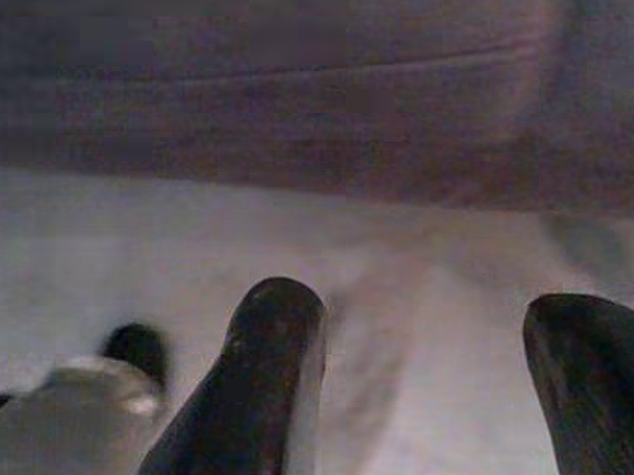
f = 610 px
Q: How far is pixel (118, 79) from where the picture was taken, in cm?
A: I'd say 25.2 cm.
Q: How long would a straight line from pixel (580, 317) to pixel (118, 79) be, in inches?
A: That's roughly 8.6 in.
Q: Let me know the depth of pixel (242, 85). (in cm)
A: Close to 25.1 cm.
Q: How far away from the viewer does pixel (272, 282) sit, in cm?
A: Roughly 9.4 cm.
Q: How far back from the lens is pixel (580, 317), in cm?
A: That's 8.0 cm.
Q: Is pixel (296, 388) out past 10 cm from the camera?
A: No.
